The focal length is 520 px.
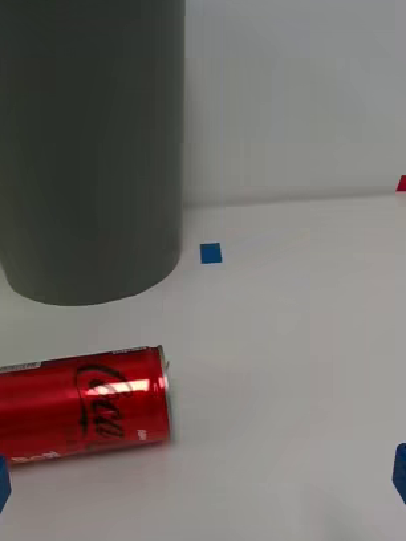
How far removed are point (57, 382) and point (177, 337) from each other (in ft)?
0.41

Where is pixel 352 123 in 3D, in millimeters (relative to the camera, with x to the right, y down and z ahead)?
(151, -148, 540)

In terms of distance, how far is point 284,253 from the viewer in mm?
474

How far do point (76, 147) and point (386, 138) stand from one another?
1.136 ft

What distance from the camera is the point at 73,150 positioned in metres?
0.35

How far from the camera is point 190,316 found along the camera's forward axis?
395mm

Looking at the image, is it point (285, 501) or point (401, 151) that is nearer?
point (285, 501)

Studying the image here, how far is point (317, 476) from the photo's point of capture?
26.3 cm

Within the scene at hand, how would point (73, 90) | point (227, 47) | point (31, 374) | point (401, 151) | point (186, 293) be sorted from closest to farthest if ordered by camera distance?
point (31, 374)
point (73, 90)
point (186, 293)
point (227, 47)
point (401, 151)

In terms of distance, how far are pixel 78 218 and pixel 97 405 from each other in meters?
0.16

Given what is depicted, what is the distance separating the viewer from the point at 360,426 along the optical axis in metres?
0.29

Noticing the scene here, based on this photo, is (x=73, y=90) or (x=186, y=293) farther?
(x=186, y=293)

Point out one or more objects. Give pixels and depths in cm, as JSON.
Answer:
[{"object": "gray bin", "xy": [64, 122], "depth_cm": 33.7}, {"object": "red can", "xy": [67, 402], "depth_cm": 25.6}]

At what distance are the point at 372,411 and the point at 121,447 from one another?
14.8 centimetres

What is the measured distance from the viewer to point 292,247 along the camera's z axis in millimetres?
484

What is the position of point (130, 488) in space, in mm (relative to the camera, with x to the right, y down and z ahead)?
(-38, 113, 261)

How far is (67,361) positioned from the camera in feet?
0.90

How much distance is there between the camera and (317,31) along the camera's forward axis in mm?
489
